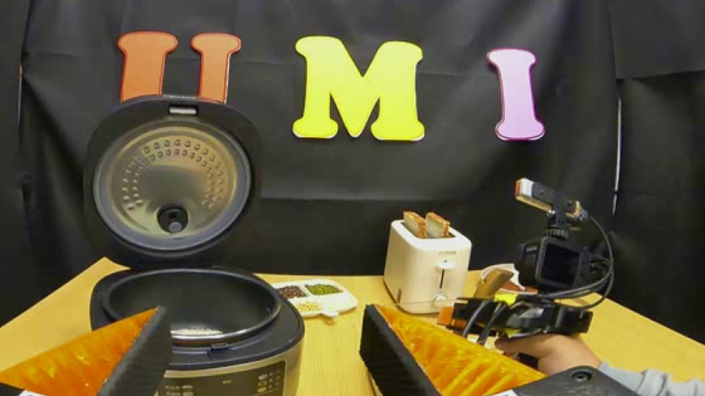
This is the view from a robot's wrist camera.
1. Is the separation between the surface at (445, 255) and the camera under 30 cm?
No
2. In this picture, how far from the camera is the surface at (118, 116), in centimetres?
35.3 cm
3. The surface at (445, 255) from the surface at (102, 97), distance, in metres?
0.831 m
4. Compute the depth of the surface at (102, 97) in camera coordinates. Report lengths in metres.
0.780 m
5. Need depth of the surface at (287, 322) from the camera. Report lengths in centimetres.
37.7 cm
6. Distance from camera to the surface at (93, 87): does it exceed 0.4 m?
Yes
